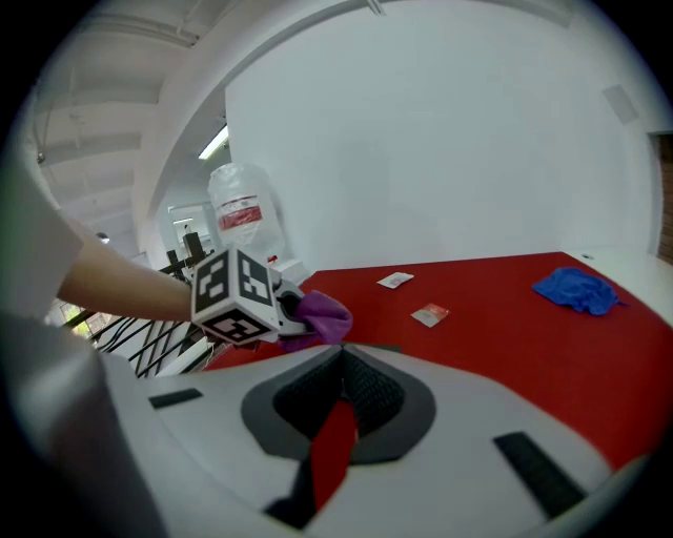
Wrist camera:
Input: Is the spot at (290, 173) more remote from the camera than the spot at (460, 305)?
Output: yes
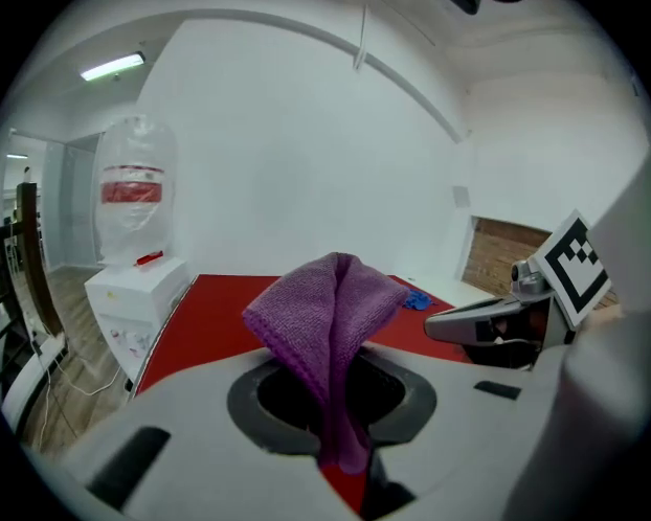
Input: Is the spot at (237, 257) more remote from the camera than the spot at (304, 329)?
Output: yes
